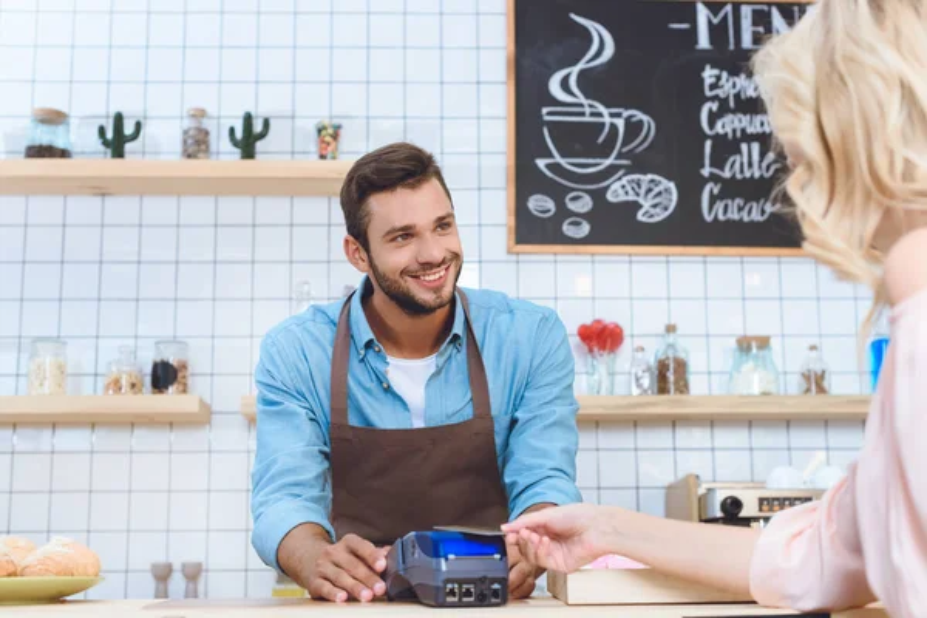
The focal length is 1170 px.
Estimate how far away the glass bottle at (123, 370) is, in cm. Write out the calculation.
Edge pixels: (123, 346), (123, 394)
Real size: about 14.7 cm
Apparent size = 394 - 346 = 48 px
Depth = focal length * real size / apparent size = 1170 * 14.7 / 48 = 358.3 cm
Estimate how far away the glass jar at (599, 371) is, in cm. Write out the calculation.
Edge pixels: (601, 353), (600, 395)
Real size: about 13.1 cm
Apparent size = sqrt((601 - 600)^2 + (395 - 353)^2) = 42 px
Depth = focal length * real size / apparent size = 1170 * 13.1 / 42 = 364.9 cm
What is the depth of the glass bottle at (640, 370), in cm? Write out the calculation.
Edge pixels: (641, 345), (642, 395)
Real size: about 15.6 cm
Apparent size = sqrt((642 - 641)^2 + (395 - 345)^2) = 50 px
Depth = focal length * real size / apparent size = 1170 * 15.6 / 50 = 365.0 cm
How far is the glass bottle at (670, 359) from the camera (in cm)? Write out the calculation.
Edge pixels: (671, 323), (672, 395)
Real size: about 22.1 cm
Apparent size = sqrt((672 - 671)^2 + (395 - 323)^2) = 72 px
Depth = focal length * real size / apparent size = 1170 * 22.1 / 72 = 359.1 cm
